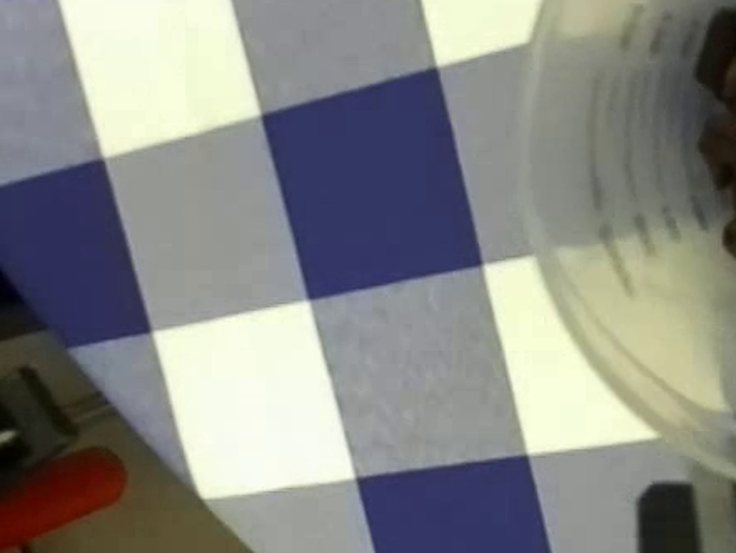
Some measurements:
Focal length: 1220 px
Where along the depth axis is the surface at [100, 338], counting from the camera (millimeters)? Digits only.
306
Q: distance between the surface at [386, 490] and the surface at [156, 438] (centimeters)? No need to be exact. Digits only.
6
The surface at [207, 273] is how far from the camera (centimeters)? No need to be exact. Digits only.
29
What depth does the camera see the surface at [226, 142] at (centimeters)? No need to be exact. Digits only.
28
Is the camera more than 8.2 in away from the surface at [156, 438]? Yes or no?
yes
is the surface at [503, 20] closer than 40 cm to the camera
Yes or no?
yes
